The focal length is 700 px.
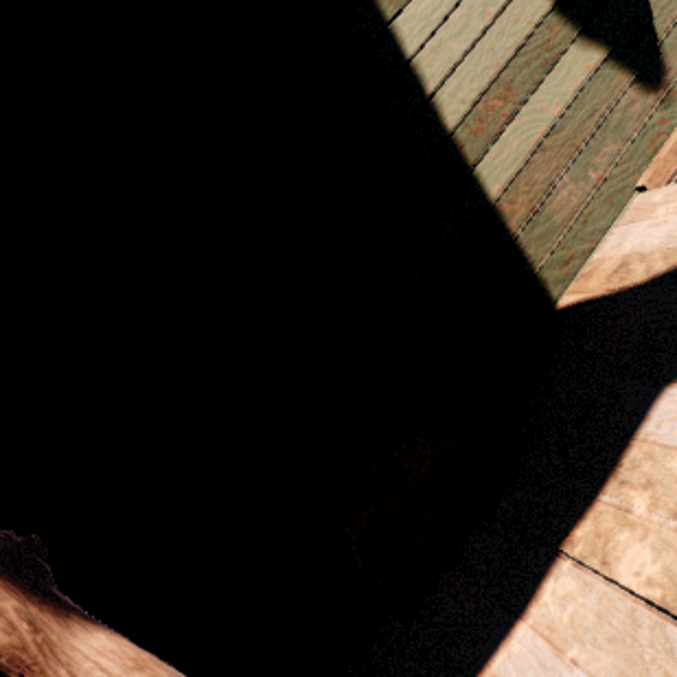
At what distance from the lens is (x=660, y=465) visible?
2.40m

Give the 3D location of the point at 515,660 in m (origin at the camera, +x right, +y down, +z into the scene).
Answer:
(0.57, 1.02, 2.40)

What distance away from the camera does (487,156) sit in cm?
379

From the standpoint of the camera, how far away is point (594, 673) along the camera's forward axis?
211 cm

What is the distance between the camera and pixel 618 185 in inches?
156

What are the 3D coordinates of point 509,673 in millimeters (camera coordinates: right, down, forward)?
(549, 1053, 2382)

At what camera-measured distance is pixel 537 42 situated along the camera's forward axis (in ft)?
12.6

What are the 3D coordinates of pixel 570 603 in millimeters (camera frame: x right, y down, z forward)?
(747, 831, 2362)

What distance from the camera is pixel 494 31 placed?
3.78 m

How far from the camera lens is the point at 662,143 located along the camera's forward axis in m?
4.02

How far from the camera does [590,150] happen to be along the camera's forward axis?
3.93 metres

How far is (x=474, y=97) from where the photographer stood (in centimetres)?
375
